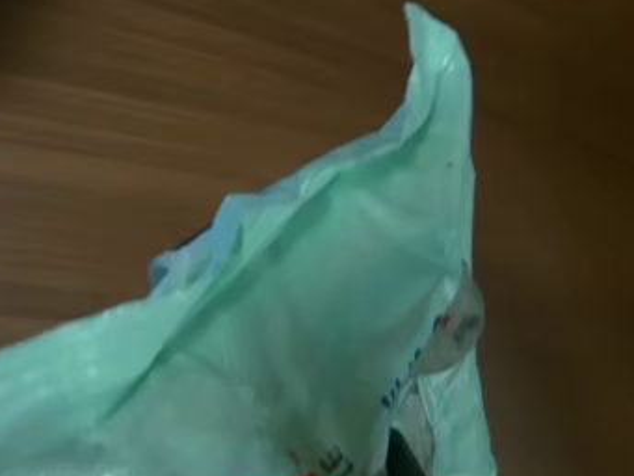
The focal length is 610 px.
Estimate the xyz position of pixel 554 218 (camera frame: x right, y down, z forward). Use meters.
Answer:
(0.135, -0.011, 0.337)

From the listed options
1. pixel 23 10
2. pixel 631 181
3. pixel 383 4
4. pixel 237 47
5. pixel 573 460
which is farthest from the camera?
pixel 631 181

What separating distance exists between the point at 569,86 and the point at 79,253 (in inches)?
11.12

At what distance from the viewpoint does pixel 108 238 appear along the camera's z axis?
0.246 meters

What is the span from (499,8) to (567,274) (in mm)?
155

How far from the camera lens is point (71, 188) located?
24.1cm

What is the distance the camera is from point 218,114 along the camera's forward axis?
26.7 centimetres

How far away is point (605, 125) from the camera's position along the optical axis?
358mm

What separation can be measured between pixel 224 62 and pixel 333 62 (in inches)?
2.13

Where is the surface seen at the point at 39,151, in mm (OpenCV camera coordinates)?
(-108, -34, 238)

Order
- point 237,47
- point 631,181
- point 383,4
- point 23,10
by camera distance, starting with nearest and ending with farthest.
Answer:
1. point 23,10
2. point 237,47
3. point 383,4
4. point 631,181

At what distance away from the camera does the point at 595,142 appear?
354 mm

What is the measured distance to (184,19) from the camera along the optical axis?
0.865 feet

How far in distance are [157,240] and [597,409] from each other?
262 millimetres

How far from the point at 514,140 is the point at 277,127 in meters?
0.138

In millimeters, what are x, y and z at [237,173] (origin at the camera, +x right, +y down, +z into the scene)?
(-35, -28, 267)

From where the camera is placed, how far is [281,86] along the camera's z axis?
279 mm

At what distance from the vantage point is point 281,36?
0.281 meters

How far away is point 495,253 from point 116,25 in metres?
0.214

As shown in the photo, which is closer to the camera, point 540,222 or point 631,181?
point 540,222

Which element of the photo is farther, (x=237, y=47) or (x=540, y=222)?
(x=540, y=222)

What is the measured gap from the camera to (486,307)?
315 mm

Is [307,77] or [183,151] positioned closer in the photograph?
[183,151]
